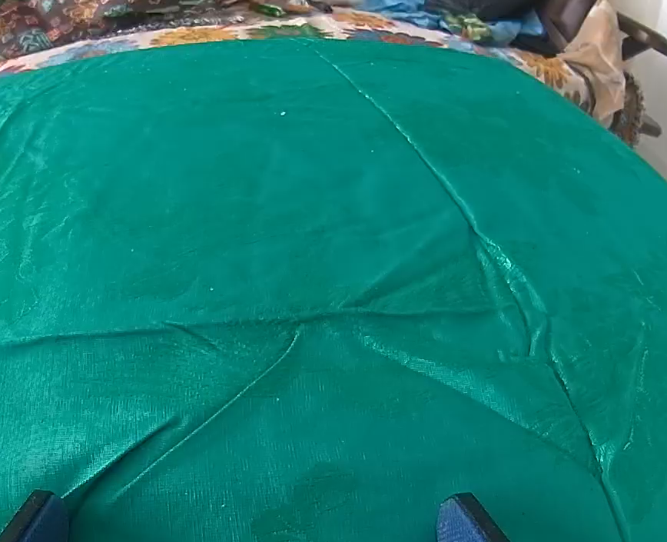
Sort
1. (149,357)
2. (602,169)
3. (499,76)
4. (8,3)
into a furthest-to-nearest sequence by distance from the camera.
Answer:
(8,3) > (499,76) > (602,169) > (149,357)

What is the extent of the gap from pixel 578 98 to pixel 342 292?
0.938m

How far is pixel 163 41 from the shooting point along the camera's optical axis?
2.175 feet

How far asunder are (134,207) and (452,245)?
13.7 cm

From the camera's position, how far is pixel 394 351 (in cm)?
14.9

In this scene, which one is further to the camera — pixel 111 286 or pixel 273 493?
pixel 111 286

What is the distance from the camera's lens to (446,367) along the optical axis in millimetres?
147

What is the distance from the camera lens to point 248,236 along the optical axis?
0.184 metres

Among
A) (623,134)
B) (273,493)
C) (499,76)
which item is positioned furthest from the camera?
(623,134)

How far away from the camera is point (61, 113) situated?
0.892 ft

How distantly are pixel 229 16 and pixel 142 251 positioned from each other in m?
0.782

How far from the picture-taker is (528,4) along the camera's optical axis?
0.917 metres

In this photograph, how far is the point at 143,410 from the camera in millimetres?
122

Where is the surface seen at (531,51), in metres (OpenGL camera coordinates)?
(0.444, 0.491, -0.898)

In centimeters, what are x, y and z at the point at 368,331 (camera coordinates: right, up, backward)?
(1.2, -2.0, -15.4)

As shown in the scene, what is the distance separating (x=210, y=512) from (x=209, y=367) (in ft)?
0.150

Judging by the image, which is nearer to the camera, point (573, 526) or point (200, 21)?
point (573, 526)

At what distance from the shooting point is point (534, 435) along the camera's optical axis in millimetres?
131

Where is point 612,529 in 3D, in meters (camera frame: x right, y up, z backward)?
(0.089, -0.070, -0.109)

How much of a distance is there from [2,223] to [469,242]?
0.209 m

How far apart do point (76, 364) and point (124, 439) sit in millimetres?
33

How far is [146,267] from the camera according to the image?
165mm

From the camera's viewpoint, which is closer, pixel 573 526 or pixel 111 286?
pixel 573 526
